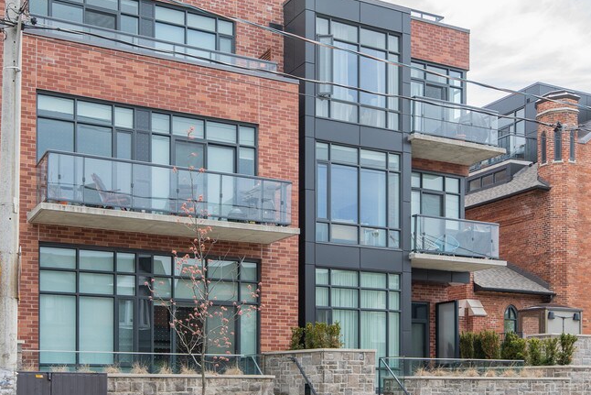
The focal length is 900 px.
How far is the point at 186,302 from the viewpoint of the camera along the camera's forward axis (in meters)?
20.1

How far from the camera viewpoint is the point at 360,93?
23415mm

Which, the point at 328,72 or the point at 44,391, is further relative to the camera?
the point at 328,72

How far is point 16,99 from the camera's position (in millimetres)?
12158

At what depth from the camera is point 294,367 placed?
1957 cm

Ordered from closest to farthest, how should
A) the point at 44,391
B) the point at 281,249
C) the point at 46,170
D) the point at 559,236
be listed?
the point at 44,391, the point at 46,170, the point at 281,249, the point at 559,236

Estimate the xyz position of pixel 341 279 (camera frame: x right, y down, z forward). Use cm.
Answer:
(116, 206, 2283)

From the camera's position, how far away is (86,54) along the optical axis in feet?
63.6

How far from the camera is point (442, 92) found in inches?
1044

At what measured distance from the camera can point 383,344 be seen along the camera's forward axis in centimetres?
2323

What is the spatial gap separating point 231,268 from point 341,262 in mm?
3189

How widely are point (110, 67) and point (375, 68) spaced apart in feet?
24.7

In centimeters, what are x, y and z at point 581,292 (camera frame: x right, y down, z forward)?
(952, 317, 3059)

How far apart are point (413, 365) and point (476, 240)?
5454 mm

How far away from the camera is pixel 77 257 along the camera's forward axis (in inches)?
745

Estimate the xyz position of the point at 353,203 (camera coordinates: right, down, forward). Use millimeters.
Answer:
(1484, 164, 23176)

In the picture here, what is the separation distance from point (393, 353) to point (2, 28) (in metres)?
14.2

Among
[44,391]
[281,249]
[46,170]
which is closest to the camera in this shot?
[44,391]

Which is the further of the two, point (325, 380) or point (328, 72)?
point (328, 72)

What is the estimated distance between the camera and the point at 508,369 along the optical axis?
21.4 meters

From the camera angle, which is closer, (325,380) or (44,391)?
(44,391)

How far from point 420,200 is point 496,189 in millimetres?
8791

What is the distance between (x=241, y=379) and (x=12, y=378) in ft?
21.0
